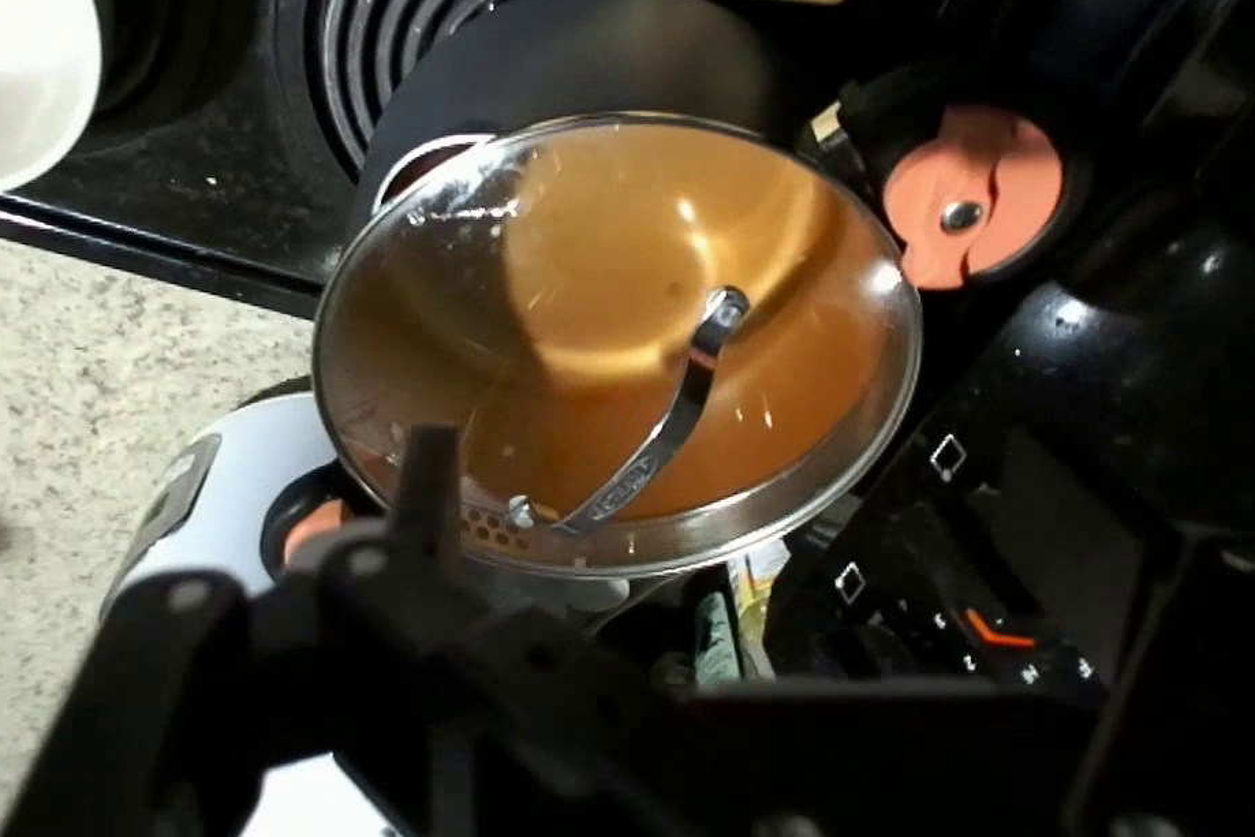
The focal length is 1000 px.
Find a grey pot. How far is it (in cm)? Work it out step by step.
Pixel: (585, 51)
Edges: (375, 130), (761, 37)
Size in the image = sqrt((761 - 375)^2 + (130 - 37)^2) = 397 px
True size ≈ 15.5 cm
Distance = focal length * true size / size in the image = 1000 * 15.5 / 397 = 39.0 cm
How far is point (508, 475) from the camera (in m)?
0.46
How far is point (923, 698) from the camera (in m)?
0.10
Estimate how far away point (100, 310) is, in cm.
59.1
